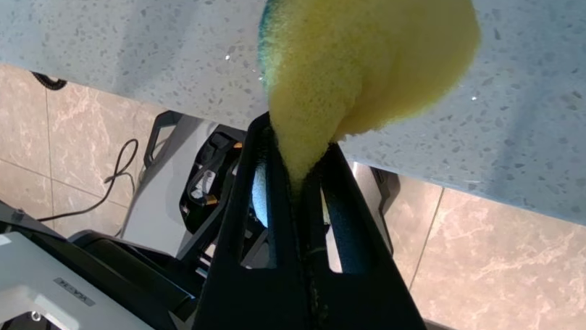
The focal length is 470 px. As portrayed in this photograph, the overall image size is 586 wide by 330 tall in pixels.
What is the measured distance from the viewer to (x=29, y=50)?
294 mm

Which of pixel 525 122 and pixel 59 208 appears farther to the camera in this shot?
pixel 59 208

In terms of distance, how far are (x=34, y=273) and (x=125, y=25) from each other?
0.23 m

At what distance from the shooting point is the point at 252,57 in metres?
0.25

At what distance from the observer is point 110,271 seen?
0.45m

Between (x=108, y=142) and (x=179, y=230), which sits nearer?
(x=179, y=230)

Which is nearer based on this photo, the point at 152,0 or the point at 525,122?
the point at 525,122

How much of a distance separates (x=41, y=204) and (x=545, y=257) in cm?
159.6

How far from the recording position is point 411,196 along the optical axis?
3.928 ft

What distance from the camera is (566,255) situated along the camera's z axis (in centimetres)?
112.7

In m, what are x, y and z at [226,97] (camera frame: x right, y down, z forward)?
(-0.038, -0.038, 0.260)

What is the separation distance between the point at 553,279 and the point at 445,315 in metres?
0.27

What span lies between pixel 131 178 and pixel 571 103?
1.41 m

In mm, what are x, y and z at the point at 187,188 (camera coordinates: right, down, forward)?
(-250, 56, 1080)

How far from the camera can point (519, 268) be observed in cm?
116.9

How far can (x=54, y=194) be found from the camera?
1.61 meters

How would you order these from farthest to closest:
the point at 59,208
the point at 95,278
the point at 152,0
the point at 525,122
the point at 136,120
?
the point at 59,208 > the point at 136,120 > the point at 95,278 > the point at 152,0 > the point at 525,122

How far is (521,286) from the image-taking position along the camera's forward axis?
1.18 metres

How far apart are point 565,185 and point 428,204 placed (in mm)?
993

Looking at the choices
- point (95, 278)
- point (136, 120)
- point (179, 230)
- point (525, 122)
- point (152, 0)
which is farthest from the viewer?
point (136, 120)

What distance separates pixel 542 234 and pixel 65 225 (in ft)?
4.83

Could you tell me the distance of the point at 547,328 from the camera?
3.925 ft

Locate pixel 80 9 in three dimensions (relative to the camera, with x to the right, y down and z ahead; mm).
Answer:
(-130, -95, 270)
